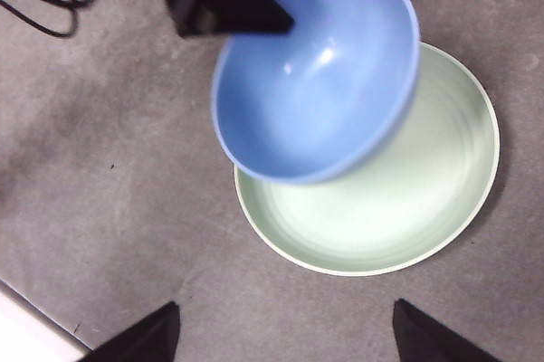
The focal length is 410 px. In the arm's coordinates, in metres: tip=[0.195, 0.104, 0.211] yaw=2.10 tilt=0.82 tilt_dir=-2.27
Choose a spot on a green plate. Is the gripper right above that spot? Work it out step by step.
Green plate: pixel (374, 221)
Spot straight below the gripper: (377, 355)
Error right in the picture ≈ 0.006 m
Error up in the picture ≈ 0.097 m
Picture right, in the arm's axes = (cos(yaw), sin(yaw)) = (cos(2.10), sin(2.10)) = (-0.505, 0.863)
Picture up, in the arm's axes = (-sin(yaw), cos(yaw)) = (-0.863, -0.505)
Move = error right × picture right + error up × picture up = 0.006 × (-0.505, 0.863) + 0.097 × (-0.863, -0.505) = (-0.087, -0.044) m
Goal = tip + move = (0.195, 0.104) + (-0.087, -0.044) = (0.108, 0.060) m
Length of the move = √((-0.087)² + (-0.044)²) = 0.097 m
Lined up (within 0.02 m)? 0.097 ≥ 0.02, so no
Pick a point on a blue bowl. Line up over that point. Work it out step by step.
Blue bowl: pixel (308, 100)
Spot straight below the gripper: (377, 355)
Error right in the picture ≈ -0.023 m
Error up in the picture ≈ 0.161 m
Picture right, in the arm's axes = (cos(yaw), sin(yaw)) = (cos(2.10), sin(2.10)) = (-0.505, 0.863)
Picture up, in the arm's axes = (-sin(yaw), cos(yaw)) = (-0.863, -0.505)
Move = error right × picture right + error up × picture up = -0.023 × (-0.505, 0.863) + 0.161 × (-0.863, -0.505) = (-0.127, -0.101) m
Goal = tip + move = (0.195, 0.104) + (-0.127, -0.101) = (0.068, 0.003) m
Length of the move = √((-0.127)² + (-0.101)²) = 0.162 m
Already lined up (within 0.02 m)? 0.162 ≥ 0.02, so no
